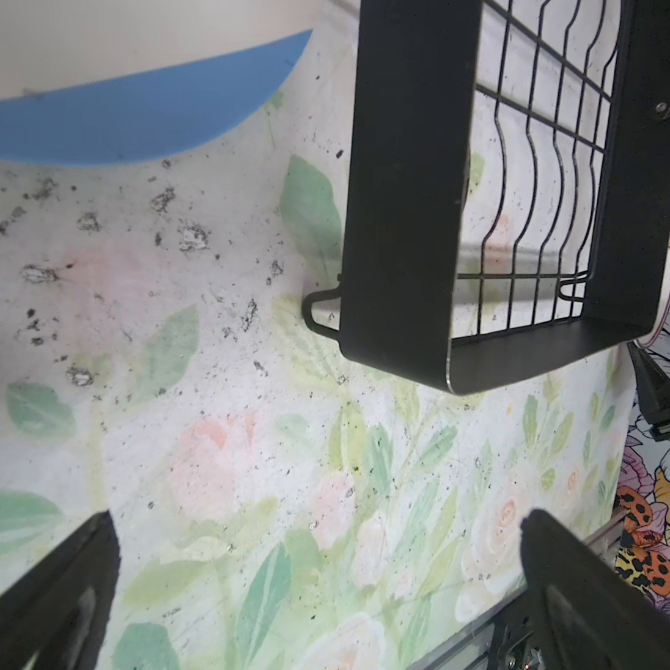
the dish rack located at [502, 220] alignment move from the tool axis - Right: 13 cm, up: 1 cm.
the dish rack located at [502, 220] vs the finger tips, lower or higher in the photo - Higher.
